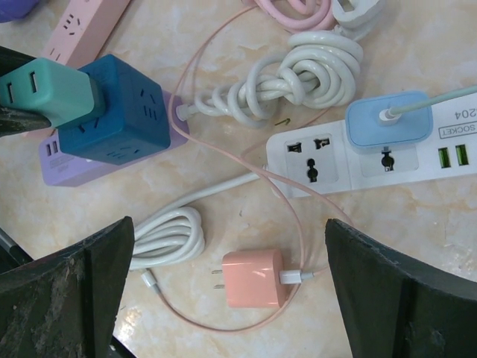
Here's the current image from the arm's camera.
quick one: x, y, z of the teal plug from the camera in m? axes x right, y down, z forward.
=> (-0.104, -0.050, 0.175)
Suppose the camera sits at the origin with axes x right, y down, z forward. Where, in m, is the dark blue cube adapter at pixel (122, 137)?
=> (-0.080, -0.030, 0.224)
